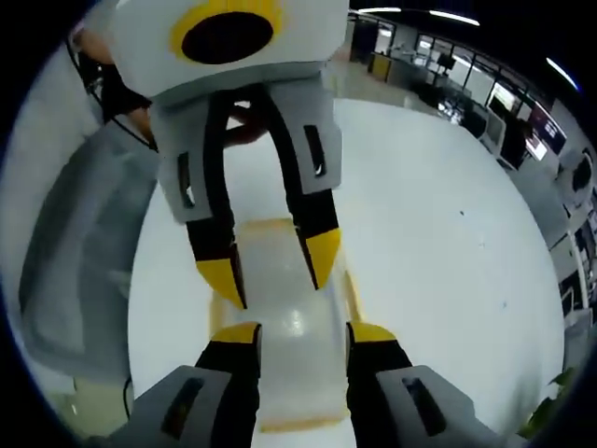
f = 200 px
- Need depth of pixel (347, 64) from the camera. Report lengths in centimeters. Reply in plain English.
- Looking through the camera, pixel (347, 64) is about 377 cm away.
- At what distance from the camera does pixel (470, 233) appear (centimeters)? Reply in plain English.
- The range from the camera to pixel (470, 233) is 28 cm.
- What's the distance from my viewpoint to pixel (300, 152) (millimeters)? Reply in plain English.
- The camera is separated from pixel (300, 152) by 90 mm.
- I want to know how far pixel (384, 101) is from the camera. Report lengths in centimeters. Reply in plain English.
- The distance between the lens and pixel (384, 101) is 251 cm.
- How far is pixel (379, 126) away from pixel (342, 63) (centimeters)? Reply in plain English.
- distance from pixel (379, 126) to pixel (342, 63) is roughly 530 cm
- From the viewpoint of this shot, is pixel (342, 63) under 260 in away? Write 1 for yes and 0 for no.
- 1
